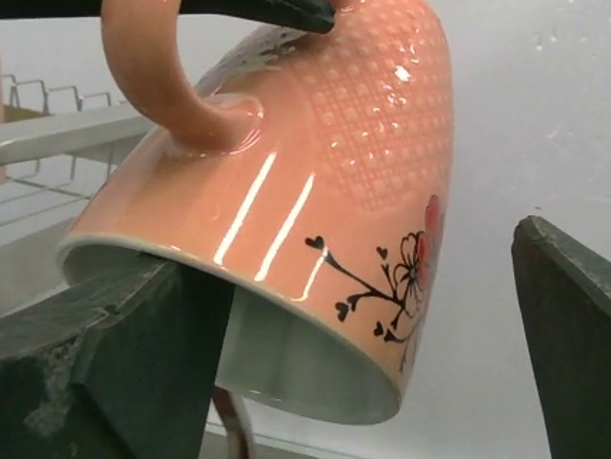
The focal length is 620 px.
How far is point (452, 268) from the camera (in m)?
0.629
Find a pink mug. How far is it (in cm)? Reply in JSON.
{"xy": [279, 188], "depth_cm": 11.8}
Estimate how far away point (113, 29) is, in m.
0.102
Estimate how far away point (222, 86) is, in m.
0.135
